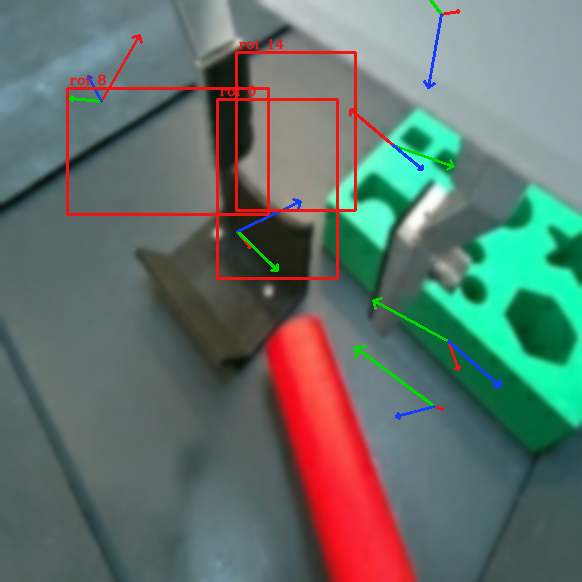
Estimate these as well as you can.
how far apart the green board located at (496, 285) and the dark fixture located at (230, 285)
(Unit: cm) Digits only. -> 23.1
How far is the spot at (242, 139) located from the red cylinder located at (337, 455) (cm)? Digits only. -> 15.8
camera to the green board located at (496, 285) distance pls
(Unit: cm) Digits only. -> 29.0
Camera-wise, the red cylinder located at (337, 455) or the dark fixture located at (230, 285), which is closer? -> red cylinder
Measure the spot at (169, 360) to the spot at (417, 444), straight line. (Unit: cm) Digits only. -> 21.5
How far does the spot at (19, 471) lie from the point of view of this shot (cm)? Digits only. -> 24.5
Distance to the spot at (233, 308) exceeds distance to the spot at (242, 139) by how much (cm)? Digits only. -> 14.5
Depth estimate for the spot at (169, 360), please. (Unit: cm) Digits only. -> 31.3
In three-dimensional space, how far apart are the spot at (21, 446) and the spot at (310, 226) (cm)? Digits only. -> 24.9
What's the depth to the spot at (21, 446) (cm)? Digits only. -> 25.7
